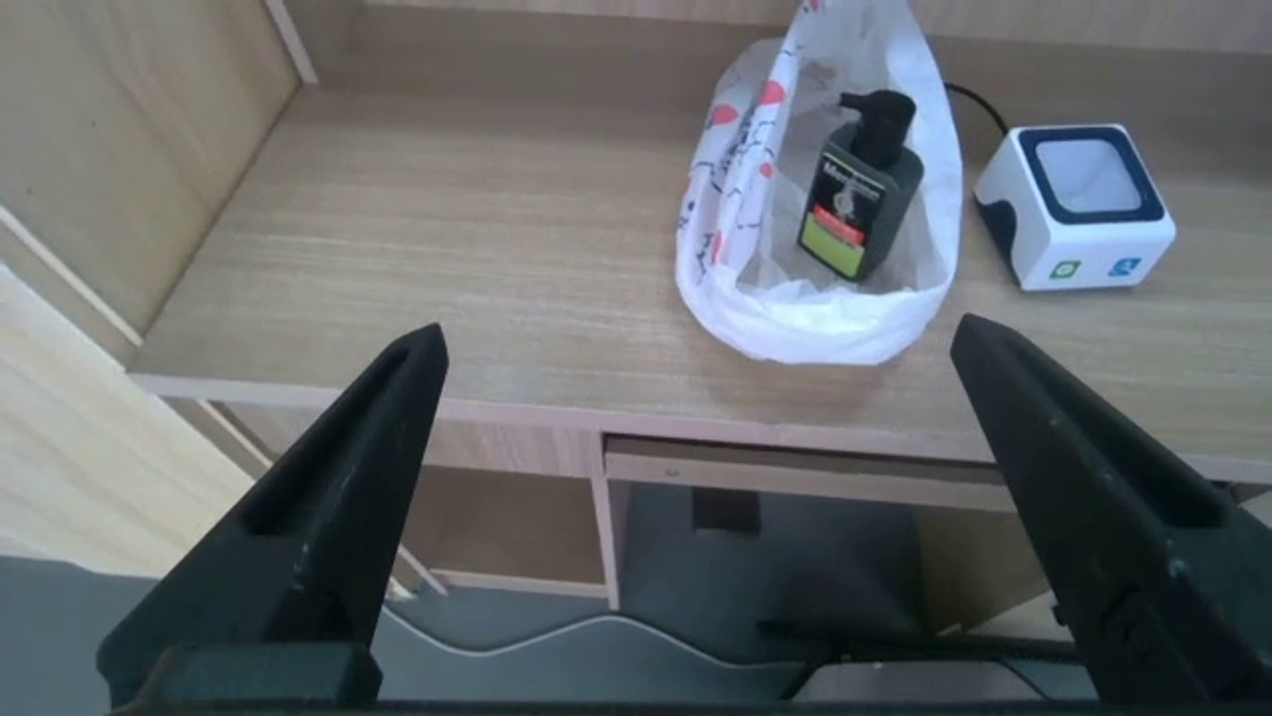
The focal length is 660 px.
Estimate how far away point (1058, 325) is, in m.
0.464
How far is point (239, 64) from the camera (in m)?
0.508
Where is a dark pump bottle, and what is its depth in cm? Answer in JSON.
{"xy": [867, 176], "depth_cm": 40.7}
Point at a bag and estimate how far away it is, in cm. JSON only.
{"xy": [770, 301], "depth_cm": 38.1}
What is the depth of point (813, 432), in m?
0.414
